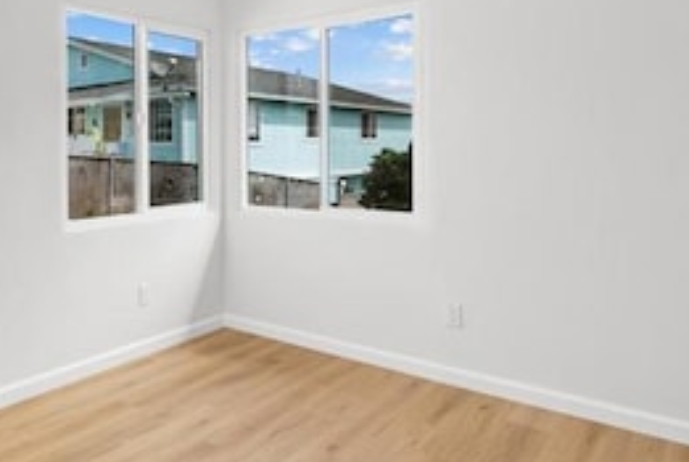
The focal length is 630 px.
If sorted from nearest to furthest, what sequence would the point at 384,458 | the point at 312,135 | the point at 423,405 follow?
1. the point at 384,458
2. the point at 423,405
3. the point at 312,135

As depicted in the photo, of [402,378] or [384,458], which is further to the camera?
[402,378]

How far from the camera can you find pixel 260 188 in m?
4.19

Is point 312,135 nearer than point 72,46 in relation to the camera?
No

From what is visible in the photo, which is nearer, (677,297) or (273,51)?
(677,297)

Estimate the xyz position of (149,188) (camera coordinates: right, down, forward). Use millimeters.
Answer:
(-1199, -258, 3669)

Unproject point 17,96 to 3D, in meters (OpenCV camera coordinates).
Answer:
(-1.56, -0.64, 2.69)

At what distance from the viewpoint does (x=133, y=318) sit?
353cm

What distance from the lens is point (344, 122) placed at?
12.8ft

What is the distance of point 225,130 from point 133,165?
78 cm

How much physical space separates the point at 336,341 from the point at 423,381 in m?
0.54

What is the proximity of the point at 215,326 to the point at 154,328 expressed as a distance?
0.59 m

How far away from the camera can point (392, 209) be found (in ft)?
12.4

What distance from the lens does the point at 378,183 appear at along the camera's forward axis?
150 inches

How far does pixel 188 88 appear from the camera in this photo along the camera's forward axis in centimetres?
394

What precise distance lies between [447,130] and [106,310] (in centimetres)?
204

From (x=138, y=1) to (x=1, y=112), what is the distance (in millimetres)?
1163

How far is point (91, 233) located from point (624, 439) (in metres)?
2.56

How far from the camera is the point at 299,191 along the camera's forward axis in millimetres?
4071

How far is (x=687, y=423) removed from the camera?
317 centimetres

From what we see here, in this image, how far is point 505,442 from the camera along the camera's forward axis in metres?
3.03

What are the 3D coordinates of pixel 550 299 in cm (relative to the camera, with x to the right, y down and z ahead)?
(86, 28, 335)

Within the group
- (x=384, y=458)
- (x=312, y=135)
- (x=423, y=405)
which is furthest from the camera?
(x=312, y=135)
